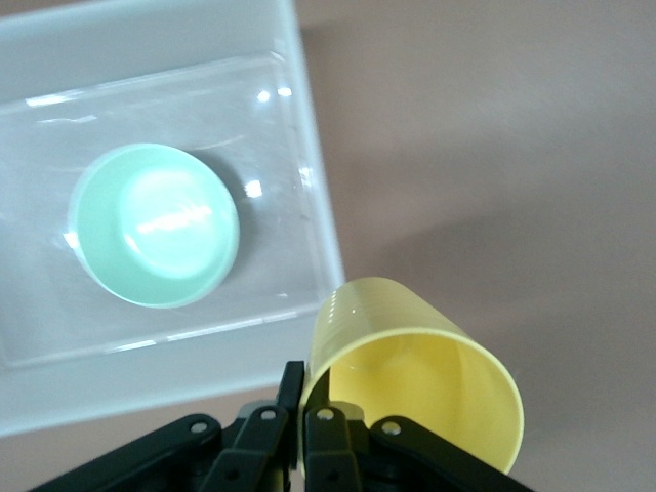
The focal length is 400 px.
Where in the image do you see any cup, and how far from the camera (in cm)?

(x=415, y=370), 21.4 centimetres

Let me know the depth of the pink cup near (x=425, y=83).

This photo doesn't show any pink cup.

